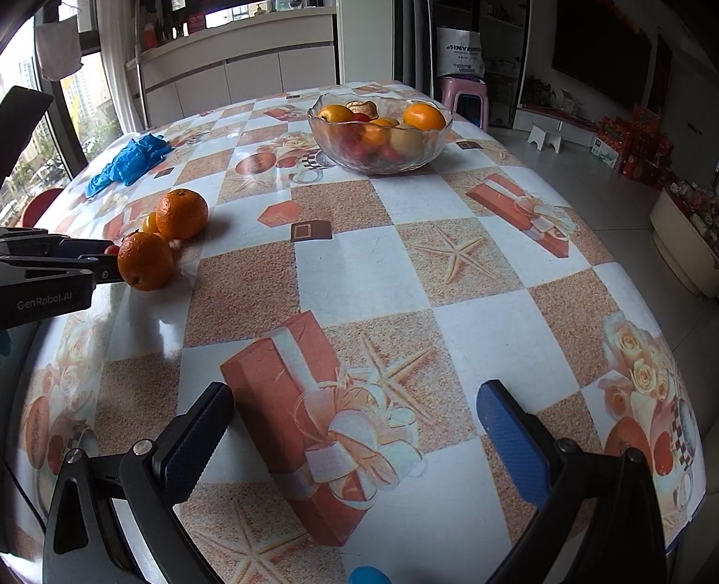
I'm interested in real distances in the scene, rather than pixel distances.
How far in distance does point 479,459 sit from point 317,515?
0.07 metres

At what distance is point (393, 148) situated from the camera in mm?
192

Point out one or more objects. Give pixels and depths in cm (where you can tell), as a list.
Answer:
- glass bowl [422,156]
- pink stool [450,88]: 123.1 cm

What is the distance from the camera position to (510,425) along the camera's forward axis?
0.08 meters

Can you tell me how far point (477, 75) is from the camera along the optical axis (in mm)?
1210

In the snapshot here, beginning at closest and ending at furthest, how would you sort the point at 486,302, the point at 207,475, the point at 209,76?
the point at 207,475 → the point at 486,302 → the point at 209,76

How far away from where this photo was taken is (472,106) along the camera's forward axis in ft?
4.43

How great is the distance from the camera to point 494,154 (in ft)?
0.81

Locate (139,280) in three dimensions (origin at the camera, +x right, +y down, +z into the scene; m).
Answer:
(-0.127, -0.008, 0.132)

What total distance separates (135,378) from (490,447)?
0.17 meters

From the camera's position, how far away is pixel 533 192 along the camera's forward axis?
0.20 meters

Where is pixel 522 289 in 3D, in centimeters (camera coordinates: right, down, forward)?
(9.3, -0.2, 14.5)

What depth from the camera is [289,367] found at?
120 millimetres

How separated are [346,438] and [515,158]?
29.8 cm

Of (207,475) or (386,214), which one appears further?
(386,214)

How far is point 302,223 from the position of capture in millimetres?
182

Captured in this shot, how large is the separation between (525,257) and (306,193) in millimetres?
160
